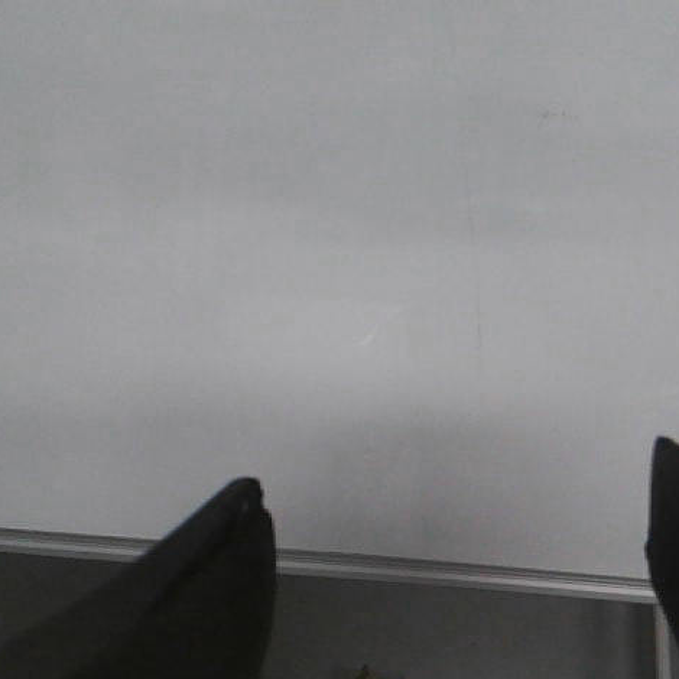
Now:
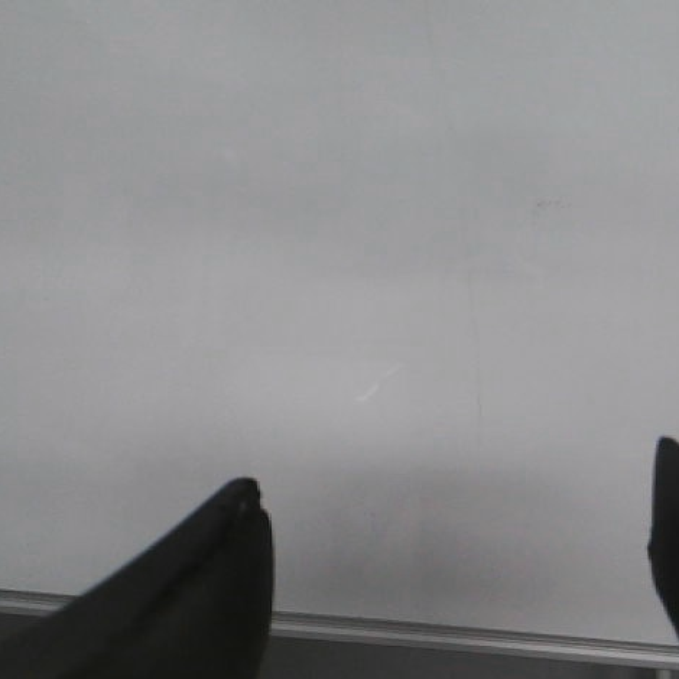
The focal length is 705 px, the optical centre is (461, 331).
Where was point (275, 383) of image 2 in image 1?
[270, 328]
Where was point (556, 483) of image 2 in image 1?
[557, 426]
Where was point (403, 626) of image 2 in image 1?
[405, 565]
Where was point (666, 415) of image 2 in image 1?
[668, 357]
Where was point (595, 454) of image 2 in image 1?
[596, 397]
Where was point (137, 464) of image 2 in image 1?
[135, 410]
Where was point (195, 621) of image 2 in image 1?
on the gripper
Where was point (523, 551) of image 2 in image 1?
[523, 492]
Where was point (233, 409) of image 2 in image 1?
[229, 354]
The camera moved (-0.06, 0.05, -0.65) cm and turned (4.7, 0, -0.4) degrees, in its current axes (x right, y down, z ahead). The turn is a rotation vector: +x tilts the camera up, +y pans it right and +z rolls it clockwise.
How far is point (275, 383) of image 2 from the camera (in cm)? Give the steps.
In image 1: (270, 328)
Lens distortion: small
Without the rotation = (270, 328) rotated by (-4.7, 0, 0.4) degrees = (269, 385)
Parallax in x = 269 - 275 = -6 px, too small to triangulate
Depth ≈ 31.1 cm
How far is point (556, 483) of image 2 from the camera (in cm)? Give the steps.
In image 1: (557, 426)
Lens distortion: small
Without the rotation = (557, 426) rotated by (-4.7, 0, 0.4) degrees = (558, 486)
Parallax in y = 486 - 483 = 3 px, too small to triangulate
Depth ≈ 33.2 cm
